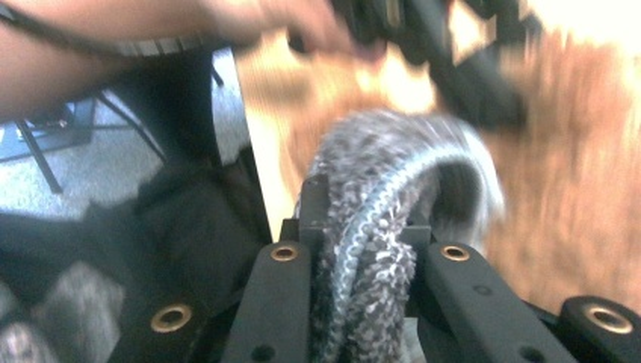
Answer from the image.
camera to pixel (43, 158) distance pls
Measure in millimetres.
Approximately 1049 millimetres.
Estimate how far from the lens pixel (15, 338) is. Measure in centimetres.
Approximately 13.3 centimetres.
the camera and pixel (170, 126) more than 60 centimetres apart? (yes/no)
No.
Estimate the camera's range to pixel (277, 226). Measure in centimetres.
Approximately 21.0 centimetres.
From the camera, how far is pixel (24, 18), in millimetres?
Approximately 187 millimetres.
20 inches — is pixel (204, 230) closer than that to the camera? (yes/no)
Yes.
